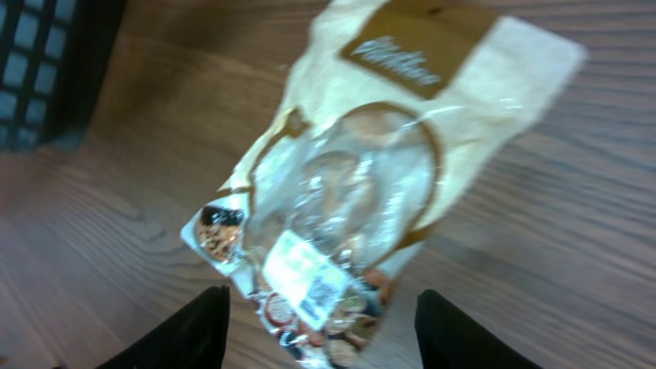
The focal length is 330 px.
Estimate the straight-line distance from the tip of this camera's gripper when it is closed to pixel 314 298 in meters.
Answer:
0.104

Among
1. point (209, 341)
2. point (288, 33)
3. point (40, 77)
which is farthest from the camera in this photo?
point (40, 77)

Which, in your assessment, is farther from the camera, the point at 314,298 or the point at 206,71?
the point at 206,71

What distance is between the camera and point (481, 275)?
178 millimetres

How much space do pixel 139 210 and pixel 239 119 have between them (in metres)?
0.139

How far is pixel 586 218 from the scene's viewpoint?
159 millimetres

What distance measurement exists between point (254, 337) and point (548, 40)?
0.258 metres

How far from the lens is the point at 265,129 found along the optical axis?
253 millimetres

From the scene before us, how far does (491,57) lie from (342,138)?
3.48 inches

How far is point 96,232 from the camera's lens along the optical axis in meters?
0.342

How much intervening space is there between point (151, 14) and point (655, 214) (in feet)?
1.371

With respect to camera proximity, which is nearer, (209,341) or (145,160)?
(209,341)

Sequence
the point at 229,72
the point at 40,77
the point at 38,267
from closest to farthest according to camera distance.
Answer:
1. the point at 229,72
2. the point at 40,77
3. the point at 38,267

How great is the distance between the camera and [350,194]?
0.632 ft

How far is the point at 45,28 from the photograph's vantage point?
30.2cm

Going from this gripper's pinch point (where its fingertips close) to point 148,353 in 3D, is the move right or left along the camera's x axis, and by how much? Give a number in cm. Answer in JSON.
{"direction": "left", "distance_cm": 3.1}

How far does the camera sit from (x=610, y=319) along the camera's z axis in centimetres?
15.2

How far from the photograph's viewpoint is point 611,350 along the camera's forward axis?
15.1 cm

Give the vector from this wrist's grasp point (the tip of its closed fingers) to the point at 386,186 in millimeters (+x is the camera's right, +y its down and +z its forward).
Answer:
(35, -33, 92)

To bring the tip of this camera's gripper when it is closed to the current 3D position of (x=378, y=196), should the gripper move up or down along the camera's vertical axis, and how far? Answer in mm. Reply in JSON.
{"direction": "up", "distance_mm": 27}

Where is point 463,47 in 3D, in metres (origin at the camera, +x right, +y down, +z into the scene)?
(0.074, -0.072, 0.176)

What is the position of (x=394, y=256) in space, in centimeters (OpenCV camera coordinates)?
(3.9, 4.1, 18.6)

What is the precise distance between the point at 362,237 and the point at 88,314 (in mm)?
318

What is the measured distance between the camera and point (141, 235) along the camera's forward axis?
30.8cm

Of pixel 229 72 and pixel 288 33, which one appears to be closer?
pixel 288 33

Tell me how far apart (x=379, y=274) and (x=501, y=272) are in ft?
0.209

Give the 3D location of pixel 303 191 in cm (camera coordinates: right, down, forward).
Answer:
(-1.3, 0.5, 20.4)
